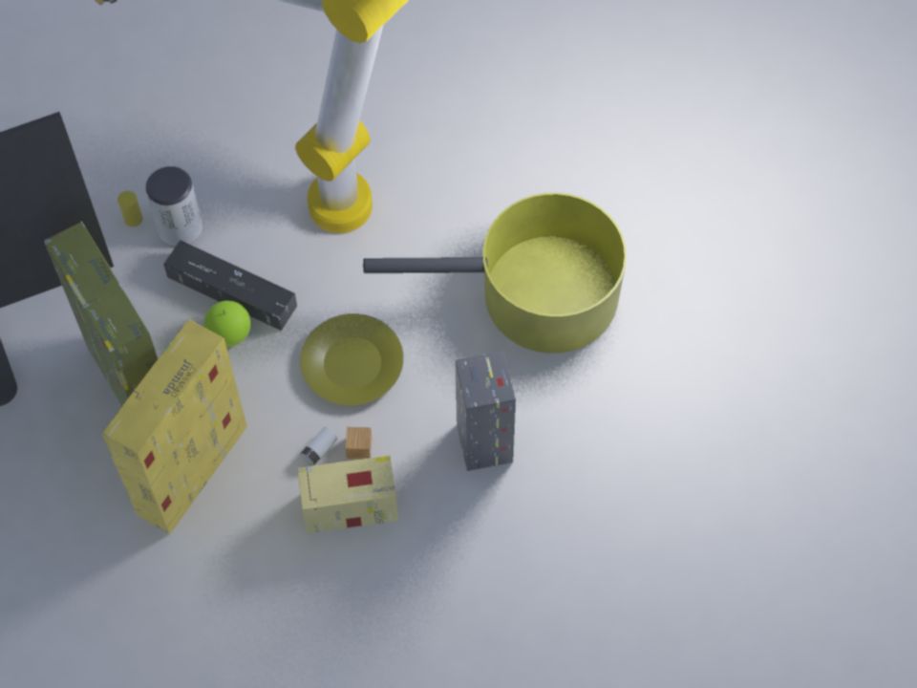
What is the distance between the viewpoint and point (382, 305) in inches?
103.29

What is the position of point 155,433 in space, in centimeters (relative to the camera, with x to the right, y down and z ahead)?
(-37.4, 11.0, 224.6)

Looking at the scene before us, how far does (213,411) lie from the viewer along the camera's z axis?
7.839 feet

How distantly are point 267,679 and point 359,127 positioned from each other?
30.08 inches

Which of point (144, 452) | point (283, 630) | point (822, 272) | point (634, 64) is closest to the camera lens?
point (144, 452)

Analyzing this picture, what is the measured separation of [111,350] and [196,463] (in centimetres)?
24.0

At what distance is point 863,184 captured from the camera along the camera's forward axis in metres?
2.712

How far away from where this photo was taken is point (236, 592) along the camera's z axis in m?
2.422

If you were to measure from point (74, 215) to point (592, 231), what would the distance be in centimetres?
73.4

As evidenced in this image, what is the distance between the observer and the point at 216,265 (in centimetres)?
261.1

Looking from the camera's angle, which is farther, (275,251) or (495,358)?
(275,251)

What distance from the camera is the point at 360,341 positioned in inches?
102.04

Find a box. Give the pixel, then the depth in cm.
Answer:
(230, 284), 259.6 cm

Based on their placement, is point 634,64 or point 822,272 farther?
point 634,64

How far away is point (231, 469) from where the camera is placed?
2506mm

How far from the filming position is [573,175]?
8.938ft

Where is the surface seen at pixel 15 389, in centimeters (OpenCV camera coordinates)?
(-62.1, 6.4, 255.6)

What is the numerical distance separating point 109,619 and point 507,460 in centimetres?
57.4

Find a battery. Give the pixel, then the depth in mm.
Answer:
[319, 445], 2493 mm
